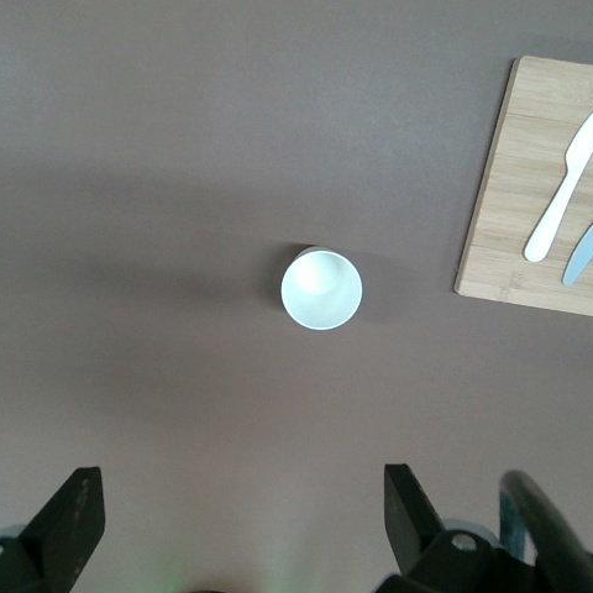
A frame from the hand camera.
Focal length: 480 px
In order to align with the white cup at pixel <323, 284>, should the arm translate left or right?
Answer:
right
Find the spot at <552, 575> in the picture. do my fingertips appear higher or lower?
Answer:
higher
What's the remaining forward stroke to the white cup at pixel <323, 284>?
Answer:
around 358 millimetres
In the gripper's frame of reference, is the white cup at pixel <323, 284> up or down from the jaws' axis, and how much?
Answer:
33 millimetres up
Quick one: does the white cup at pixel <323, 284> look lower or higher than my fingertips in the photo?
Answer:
higher
